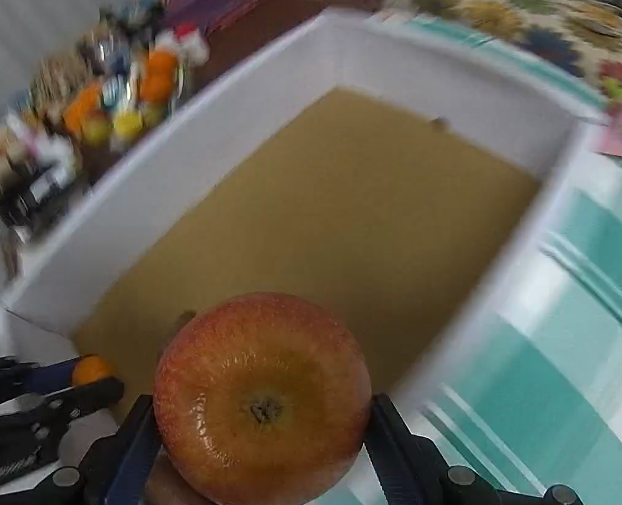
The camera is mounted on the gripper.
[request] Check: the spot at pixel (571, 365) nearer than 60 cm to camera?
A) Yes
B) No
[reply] A) Yes
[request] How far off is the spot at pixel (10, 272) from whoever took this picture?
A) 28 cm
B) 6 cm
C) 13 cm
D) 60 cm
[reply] D) 60 cm
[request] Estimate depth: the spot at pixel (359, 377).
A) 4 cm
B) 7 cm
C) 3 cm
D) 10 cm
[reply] D) 10 cm
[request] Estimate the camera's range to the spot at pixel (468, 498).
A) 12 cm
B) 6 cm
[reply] B) 6 cm
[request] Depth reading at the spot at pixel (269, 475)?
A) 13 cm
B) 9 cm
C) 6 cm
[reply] B) 9 cm
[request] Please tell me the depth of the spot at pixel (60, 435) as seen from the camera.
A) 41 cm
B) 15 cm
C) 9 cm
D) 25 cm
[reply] B) 15 cm
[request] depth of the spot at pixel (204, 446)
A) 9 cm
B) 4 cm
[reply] A) 9 cm
